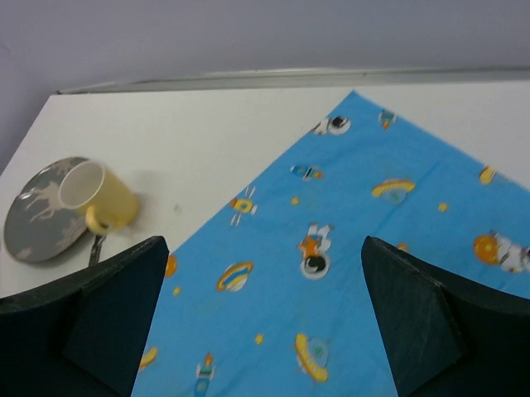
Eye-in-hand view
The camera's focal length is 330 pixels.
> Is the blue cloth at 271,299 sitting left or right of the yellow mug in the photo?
right
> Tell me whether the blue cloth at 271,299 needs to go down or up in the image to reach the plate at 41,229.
up
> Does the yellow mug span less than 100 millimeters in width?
yes
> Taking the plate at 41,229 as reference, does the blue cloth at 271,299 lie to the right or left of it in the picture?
right
